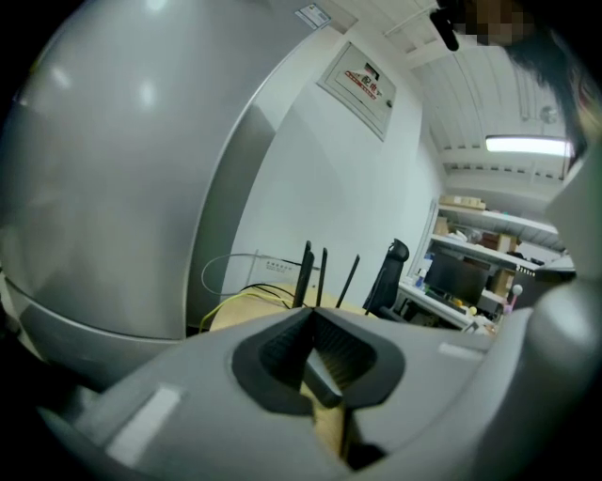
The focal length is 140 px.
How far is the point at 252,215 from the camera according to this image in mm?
485

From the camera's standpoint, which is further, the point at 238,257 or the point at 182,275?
the point at 238,257

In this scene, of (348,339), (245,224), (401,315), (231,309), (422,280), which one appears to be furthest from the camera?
(401,315)

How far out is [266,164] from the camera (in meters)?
0.459

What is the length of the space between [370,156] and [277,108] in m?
0.535

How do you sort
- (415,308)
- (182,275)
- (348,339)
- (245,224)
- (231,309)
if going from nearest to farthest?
(348,339)
(182,275)
(231,309)
(245,224)
(415,308)

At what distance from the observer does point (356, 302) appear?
2.816 feet

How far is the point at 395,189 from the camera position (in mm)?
753

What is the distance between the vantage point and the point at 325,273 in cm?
68.3

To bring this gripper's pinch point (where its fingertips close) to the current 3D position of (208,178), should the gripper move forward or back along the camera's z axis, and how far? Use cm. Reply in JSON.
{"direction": "forward", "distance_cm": 5.0}

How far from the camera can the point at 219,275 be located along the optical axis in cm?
63.5

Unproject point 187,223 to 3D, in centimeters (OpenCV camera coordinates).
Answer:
(-15.7, -2.0, 15.9)

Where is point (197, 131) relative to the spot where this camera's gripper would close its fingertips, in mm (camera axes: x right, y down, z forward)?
(-146, -191, 20)

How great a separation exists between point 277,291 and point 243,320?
18.7 cm

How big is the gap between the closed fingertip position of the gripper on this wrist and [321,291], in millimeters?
229

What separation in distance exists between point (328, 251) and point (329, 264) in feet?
0.235

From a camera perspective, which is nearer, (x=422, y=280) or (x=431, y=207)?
(x=422, y=280)

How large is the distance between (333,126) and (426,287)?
5.636 feet

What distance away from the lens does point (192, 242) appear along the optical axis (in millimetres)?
171

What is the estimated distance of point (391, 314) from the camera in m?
0.713

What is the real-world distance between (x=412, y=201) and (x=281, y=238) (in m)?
1.466

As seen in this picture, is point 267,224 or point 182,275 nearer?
point 182,275

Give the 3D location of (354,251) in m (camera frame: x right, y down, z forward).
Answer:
(0.263, 0.072, 0.725)

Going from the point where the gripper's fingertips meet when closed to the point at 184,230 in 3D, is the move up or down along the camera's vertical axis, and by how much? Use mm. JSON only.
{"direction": "up", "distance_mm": 63}

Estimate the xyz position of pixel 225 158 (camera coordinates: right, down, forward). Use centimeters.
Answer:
(-35.5, -35.8, 53.9)

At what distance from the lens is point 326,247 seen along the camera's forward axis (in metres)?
0.646

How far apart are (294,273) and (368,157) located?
0.663 meters
